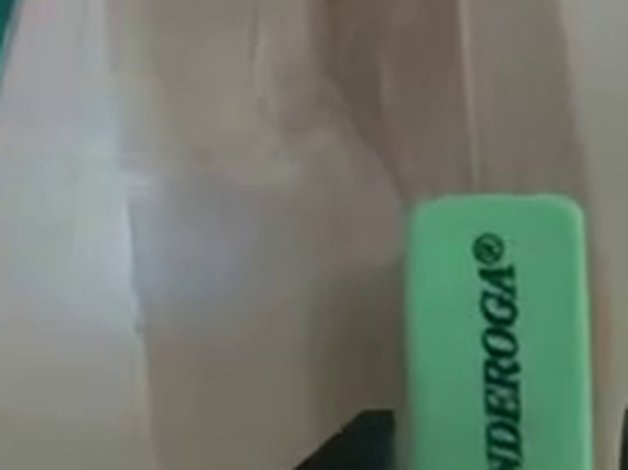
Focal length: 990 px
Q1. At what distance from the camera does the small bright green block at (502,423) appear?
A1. about 4.3 in

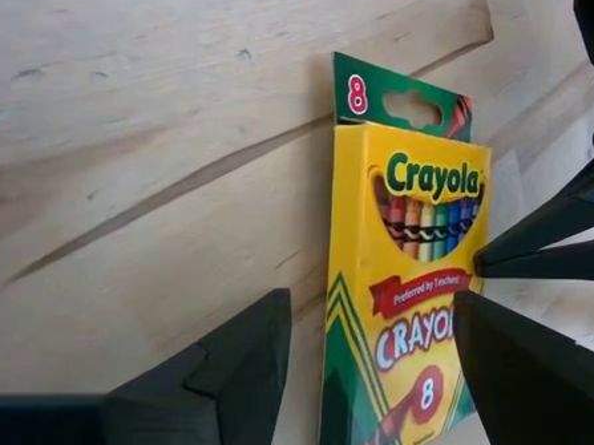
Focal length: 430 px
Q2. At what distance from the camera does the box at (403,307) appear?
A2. about 4.8 in

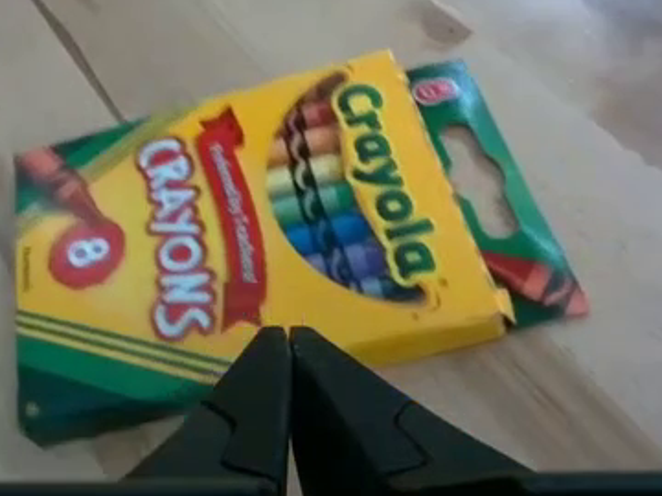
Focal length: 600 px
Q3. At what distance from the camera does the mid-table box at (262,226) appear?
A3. about 5.0 in

